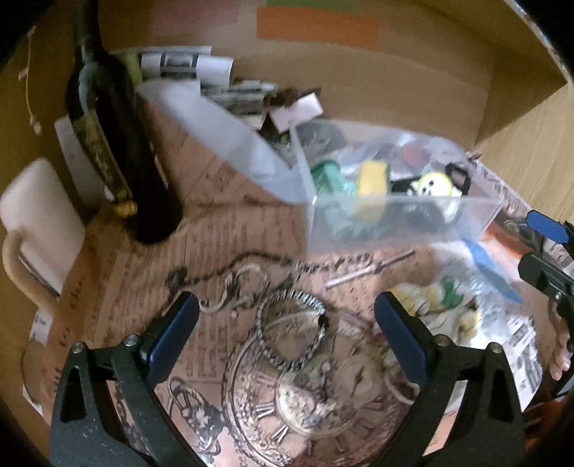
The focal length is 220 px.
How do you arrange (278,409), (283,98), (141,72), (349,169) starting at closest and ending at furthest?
(278,409)
(141,72)
(283,98)
(349,169)

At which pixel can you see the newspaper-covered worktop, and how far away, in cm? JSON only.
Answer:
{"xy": [222, 237], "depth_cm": 21.8}

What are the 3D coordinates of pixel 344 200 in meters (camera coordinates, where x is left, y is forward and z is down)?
(-0.041, 0.151, -0.022)

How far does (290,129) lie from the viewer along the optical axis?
0.749 ft

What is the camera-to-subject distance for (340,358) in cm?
13.6

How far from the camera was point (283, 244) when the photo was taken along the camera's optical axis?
8.43 inches

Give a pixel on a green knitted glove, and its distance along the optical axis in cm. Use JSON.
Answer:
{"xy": [328, 175], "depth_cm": 23.8}

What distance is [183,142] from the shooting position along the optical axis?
0.189 meters

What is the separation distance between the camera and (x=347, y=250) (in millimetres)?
205

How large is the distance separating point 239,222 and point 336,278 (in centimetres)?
11.7

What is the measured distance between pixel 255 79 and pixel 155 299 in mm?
346

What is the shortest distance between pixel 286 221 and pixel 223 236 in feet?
0.224

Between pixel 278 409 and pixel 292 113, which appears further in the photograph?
pixel 292 113

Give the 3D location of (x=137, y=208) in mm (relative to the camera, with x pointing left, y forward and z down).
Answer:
(152, 186, -24)

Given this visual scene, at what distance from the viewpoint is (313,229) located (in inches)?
6.94

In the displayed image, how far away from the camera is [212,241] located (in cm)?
21.5

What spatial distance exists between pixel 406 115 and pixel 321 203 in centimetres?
36.0

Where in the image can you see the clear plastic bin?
[402, 211]

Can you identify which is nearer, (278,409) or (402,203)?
(278,409)

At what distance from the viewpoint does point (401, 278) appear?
0.613 ft
